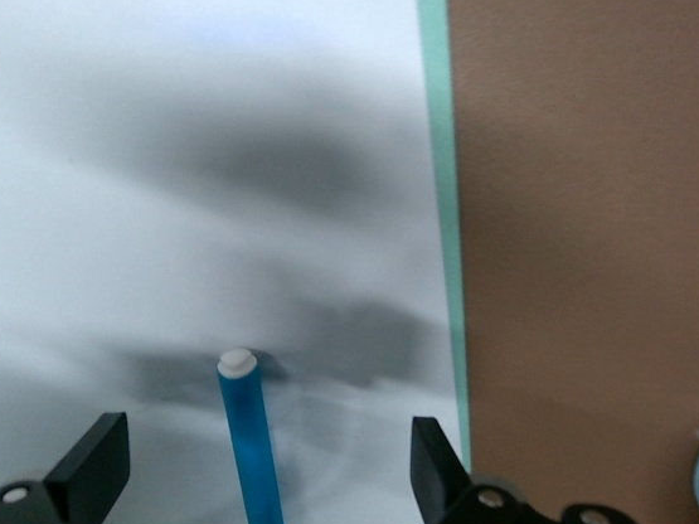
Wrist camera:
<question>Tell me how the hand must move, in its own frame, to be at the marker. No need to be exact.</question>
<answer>Move 0.01 m left, 0.02 m down and 0.03 m forward.</answer>
